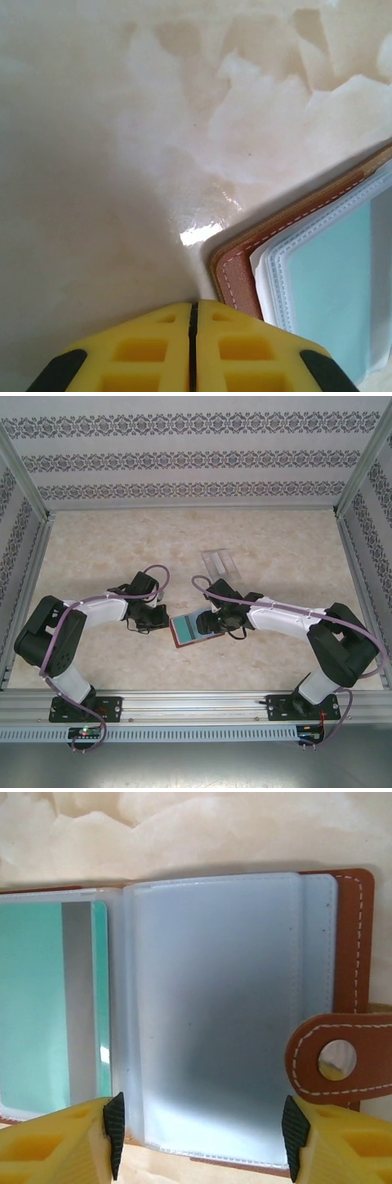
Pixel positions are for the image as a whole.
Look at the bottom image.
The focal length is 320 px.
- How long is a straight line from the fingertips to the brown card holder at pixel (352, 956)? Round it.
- Roughly 0.07 meters
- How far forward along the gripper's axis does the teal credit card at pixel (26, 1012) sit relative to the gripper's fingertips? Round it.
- Roughly 0.05 meters
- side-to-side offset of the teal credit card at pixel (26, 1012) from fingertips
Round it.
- Left by 0.07 meters
